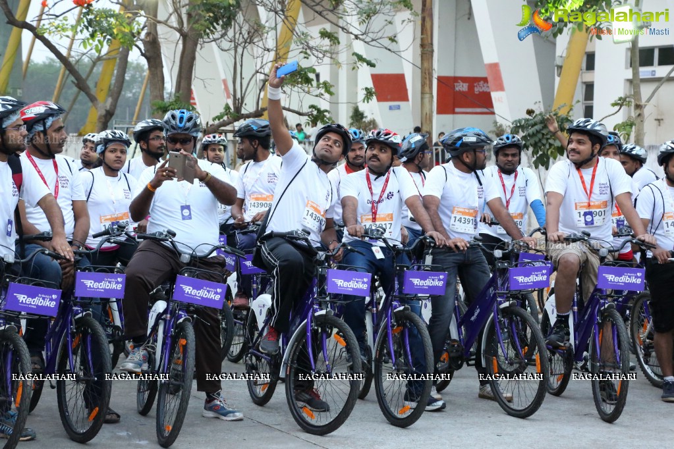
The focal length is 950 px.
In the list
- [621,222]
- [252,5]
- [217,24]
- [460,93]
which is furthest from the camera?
[460,93]

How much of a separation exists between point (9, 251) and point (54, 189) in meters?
1.33

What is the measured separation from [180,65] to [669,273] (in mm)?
10130

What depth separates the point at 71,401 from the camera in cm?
630

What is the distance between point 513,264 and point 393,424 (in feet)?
5.13

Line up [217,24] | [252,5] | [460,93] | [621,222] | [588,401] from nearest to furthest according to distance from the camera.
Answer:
[588,401] → [621,222] → [217,24] → [252,5] → [460,93]

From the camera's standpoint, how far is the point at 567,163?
7867 millimetres

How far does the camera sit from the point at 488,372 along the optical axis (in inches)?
285

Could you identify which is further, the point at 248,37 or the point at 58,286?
the point at 248,37

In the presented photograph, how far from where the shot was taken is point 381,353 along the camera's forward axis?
6.71m

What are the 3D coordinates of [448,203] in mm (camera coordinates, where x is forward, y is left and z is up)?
(7637, -897, 167)

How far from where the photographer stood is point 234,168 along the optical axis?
28109 mm

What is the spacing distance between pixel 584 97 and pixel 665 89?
368 centimetres

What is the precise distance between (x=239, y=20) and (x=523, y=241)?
43.6 feet

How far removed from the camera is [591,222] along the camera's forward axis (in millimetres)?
7762

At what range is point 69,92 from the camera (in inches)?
2179

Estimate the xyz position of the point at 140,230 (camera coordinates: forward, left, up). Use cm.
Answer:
(808, 168, -5)

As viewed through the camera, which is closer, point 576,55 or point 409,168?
point 409,168

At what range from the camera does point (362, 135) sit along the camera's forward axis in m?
10.0

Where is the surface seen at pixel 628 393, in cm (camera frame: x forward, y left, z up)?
(809, -248, -144)

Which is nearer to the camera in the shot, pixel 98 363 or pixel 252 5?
pixel 98 363

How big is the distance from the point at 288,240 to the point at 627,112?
15284mm

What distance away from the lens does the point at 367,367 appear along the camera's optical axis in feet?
22.0
